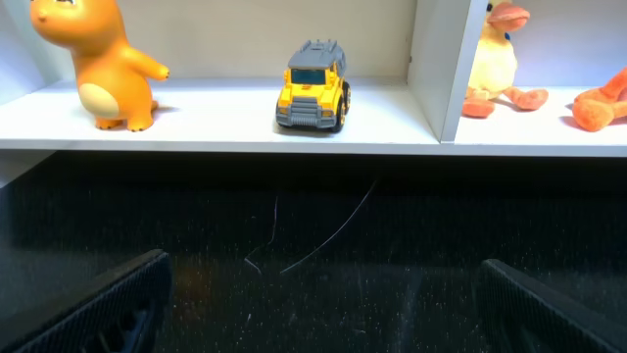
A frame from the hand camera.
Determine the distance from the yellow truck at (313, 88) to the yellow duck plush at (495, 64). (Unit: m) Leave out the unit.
0.195
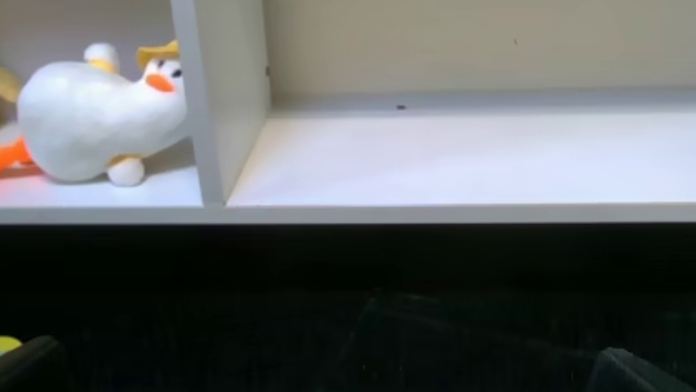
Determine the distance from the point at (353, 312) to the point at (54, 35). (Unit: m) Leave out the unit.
0.360
